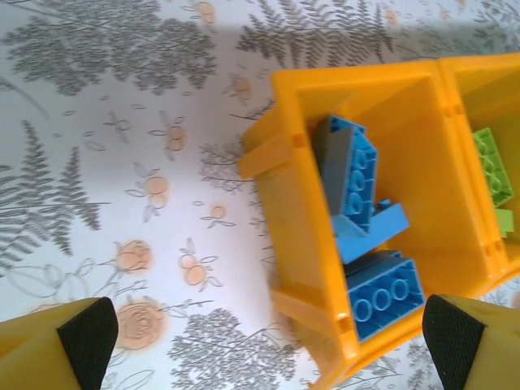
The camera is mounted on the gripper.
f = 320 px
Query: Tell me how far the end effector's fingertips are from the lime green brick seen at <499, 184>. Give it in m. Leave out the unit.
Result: 0.267
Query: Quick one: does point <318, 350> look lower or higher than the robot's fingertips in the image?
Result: lower
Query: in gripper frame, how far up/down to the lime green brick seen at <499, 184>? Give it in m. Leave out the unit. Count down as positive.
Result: 0.036
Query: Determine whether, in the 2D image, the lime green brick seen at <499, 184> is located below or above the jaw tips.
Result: above
